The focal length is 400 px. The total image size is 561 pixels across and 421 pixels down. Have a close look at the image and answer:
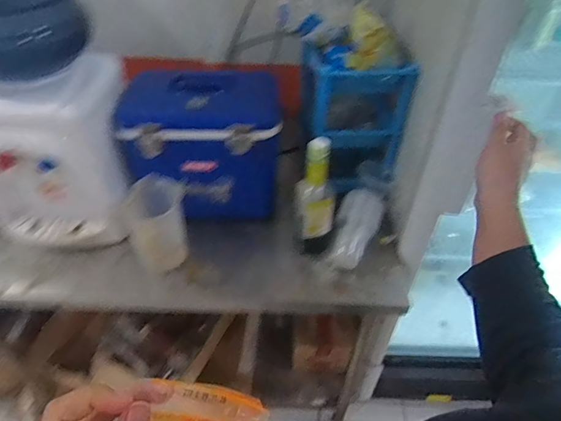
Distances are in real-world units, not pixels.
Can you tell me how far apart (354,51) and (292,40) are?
37.2cm

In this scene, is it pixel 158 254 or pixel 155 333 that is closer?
pixel 158 254

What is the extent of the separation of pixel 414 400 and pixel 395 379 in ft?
0.65

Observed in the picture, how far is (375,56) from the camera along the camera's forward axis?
783 mm

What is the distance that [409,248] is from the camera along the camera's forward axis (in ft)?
2.96

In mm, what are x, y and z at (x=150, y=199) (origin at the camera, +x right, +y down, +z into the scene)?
(-253, -22, 787)

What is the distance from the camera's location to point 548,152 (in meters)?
0.80

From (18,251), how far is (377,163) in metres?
0.81

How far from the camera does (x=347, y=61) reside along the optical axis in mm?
848

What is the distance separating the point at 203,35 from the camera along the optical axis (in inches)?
48.15

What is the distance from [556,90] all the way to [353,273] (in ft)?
1.61

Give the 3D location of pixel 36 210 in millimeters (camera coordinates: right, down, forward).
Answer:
(-529, -1, 873)

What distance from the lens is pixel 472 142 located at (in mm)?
818

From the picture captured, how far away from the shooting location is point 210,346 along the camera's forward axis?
1114mm

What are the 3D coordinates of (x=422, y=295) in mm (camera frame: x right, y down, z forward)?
(443, 267, 1257)

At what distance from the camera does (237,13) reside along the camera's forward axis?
1129 millimetres

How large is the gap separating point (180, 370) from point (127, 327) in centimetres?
18.2

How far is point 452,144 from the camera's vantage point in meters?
0.84

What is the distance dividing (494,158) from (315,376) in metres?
1.05

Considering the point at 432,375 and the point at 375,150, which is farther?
the point at 432,375

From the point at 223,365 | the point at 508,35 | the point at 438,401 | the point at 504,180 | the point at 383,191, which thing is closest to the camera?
the point at 504,180

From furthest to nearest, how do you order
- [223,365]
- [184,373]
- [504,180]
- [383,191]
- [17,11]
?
1. [223,365]
2. [184,373]
3. [383,191]
4. [17,11]
5. [504,180]

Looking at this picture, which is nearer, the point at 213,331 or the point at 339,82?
the point at 339,82
